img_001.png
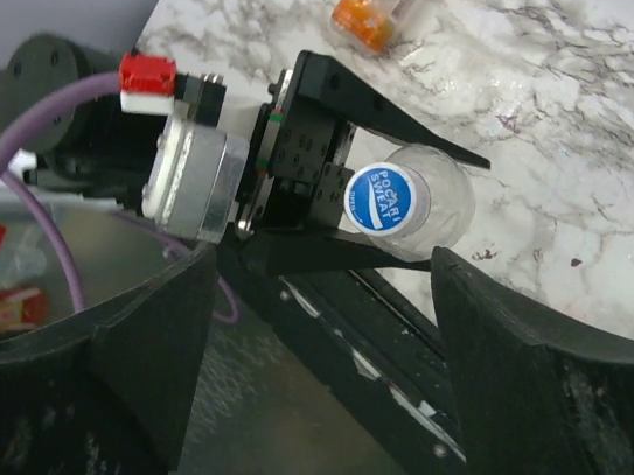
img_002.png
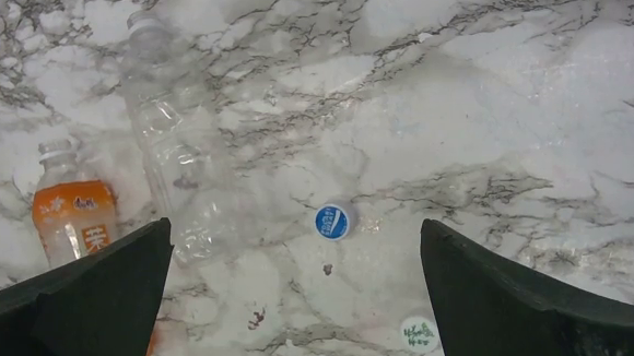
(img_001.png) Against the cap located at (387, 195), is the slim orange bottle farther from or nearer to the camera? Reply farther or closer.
farther
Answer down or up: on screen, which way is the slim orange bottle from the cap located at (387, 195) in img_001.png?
up
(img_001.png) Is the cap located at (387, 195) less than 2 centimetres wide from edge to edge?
no
